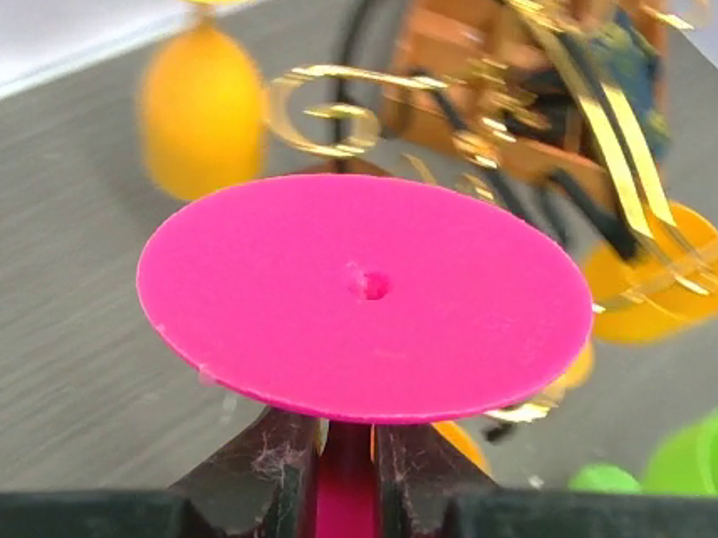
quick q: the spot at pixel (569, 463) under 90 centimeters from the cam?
yes
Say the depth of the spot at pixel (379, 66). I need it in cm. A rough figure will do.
~66 centimeters
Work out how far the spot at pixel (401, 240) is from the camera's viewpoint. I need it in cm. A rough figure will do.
~12 centimeters
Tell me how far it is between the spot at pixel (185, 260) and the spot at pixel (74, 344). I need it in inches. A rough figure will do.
~16 inches
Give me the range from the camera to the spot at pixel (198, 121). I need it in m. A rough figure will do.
~0.38 meters
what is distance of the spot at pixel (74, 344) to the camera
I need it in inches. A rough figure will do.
~19 inches
